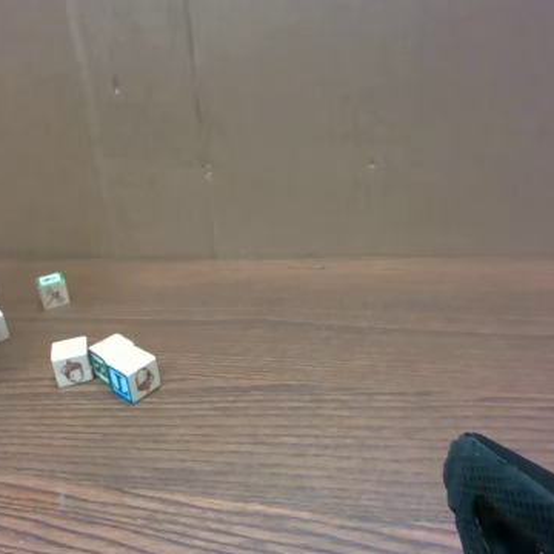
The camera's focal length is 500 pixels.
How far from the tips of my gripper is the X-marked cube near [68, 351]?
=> 14.2 in.
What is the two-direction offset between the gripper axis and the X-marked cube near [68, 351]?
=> 4.9 in to the left; 6.7 in down.
